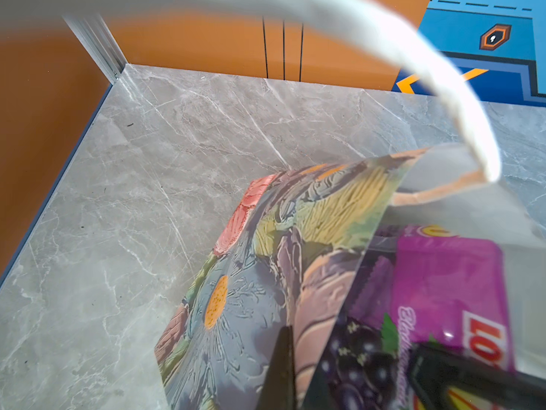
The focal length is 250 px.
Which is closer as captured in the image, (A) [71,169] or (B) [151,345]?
(B) [151,345]

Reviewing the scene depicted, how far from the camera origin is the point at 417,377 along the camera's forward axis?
0.104m

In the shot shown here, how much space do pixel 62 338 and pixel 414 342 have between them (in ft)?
1.426

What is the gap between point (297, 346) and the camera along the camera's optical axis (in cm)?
8.0

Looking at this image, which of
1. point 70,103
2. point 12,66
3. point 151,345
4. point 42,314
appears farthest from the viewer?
point 70,103

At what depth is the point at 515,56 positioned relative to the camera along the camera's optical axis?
0.425m

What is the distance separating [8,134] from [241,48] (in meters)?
0.402

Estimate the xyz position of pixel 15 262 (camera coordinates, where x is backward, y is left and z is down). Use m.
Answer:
(-0.408, 0.374, 0.078)

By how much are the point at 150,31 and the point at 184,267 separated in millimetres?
442

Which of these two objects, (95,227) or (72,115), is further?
(72,115)

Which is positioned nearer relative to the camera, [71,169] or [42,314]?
[42,314]

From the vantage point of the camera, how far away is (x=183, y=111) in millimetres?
507

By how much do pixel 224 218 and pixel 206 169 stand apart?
9.8cm

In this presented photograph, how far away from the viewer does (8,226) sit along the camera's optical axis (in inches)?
16.90

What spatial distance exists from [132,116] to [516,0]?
692 mm

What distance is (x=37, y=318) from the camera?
0.372 m

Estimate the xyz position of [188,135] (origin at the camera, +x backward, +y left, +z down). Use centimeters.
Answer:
(-48.3, 15.5, -12.2)

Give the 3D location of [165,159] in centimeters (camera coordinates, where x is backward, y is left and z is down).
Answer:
(-46.4, 18.8, -7.7)

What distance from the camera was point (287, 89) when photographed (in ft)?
1.710

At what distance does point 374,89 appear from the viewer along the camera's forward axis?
51.7 cm

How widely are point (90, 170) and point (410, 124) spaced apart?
595 millimetres

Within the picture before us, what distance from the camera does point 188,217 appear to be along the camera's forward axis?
0.417m

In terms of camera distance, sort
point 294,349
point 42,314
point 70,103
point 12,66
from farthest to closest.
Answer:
point 70,103
point 12,66
point 42,314
point 294,349
